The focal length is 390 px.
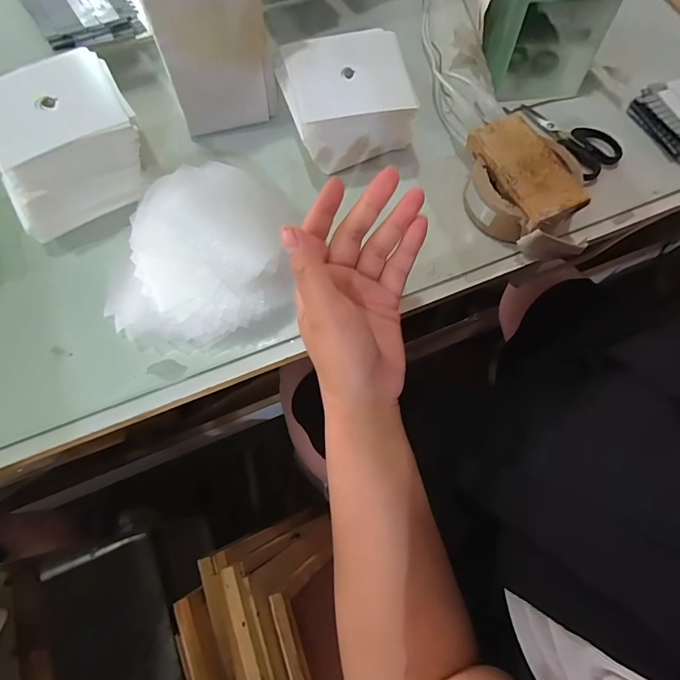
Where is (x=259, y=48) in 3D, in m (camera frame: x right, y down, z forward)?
(-0.071, -0.257, 0.347)

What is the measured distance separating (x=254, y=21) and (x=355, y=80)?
95mm

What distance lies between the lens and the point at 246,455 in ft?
3.45

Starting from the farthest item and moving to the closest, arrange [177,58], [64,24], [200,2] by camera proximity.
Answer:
1. [64,24]
2. [177,58]
3. [200,2]

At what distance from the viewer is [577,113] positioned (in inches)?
16.82

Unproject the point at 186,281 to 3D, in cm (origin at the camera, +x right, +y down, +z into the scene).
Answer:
(-12.2, -4.6, 31.3)

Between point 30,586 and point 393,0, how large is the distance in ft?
2.78

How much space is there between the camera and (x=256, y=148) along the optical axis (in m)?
0.41

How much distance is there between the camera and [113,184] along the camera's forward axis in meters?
0.34

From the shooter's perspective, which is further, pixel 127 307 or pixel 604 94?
pixel 604 94

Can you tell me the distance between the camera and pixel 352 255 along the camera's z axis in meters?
0.27

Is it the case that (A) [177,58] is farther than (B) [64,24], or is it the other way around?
(B) [64,24]

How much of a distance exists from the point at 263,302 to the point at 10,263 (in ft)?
0.81

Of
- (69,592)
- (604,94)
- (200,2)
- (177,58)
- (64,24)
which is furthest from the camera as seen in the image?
(69,592)

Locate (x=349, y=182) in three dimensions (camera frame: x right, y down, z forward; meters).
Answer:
(0.009, -0.159, 0.397)

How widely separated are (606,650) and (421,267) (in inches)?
11.14

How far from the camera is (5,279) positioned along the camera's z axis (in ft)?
1.16

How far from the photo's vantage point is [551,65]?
45.7cm

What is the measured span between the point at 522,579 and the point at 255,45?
440 mm

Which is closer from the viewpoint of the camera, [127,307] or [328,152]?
[127,307]

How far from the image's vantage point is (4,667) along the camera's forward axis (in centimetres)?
31.6

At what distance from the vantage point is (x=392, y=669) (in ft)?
0.75
